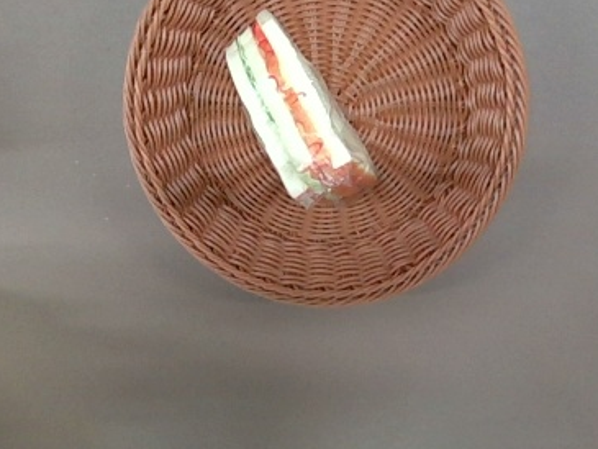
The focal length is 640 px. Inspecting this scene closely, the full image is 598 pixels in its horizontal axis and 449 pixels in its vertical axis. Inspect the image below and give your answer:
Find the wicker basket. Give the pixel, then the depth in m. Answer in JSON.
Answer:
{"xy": [444, 212], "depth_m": 0.502}

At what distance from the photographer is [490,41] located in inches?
17.58

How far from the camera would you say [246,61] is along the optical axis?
46.3 cm

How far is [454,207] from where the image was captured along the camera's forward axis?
49.6cm

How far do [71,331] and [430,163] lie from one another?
1.169 feet

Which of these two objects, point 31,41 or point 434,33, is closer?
point 434,33

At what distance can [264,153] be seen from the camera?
1.682 ft

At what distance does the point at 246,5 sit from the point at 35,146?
0.213 m

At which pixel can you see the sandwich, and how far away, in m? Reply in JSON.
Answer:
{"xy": [299, 110], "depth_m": 0.420}

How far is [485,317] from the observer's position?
21.86 inches

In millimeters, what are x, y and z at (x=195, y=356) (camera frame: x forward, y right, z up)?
(588, -95, -122)

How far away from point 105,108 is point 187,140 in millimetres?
75

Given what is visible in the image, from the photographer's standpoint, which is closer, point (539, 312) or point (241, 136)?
point (241, 136)

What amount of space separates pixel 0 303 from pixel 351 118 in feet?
1.175

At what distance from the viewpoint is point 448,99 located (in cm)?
49.4

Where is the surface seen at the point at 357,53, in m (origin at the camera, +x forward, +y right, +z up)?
(0.488, 0.045, 0.129)

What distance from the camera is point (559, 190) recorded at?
52.0 cm

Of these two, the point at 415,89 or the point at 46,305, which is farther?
the point at 46,305

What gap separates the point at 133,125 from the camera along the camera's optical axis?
18.88 inches
